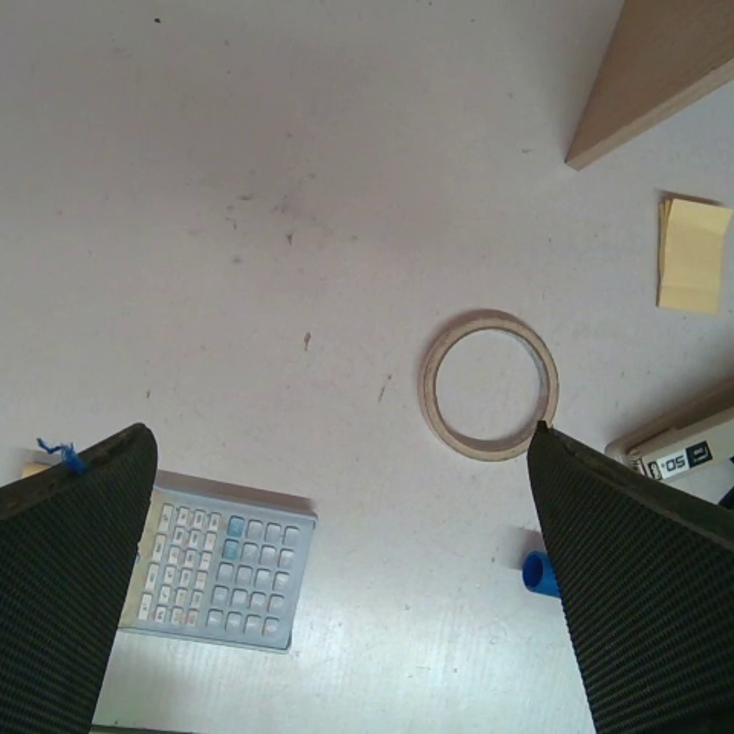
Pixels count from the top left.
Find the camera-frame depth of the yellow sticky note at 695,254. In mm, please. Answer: 423 mm.
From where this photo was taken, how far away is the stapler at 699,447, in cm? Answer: 37.5 cm.
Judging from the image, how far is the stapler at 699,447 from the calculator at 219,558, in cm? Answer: 30.1 cm.
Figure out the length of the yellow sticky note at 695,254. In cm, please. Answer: 7.9 cm.
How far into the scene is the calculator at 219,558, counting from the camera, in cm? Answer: 33.7 cm.
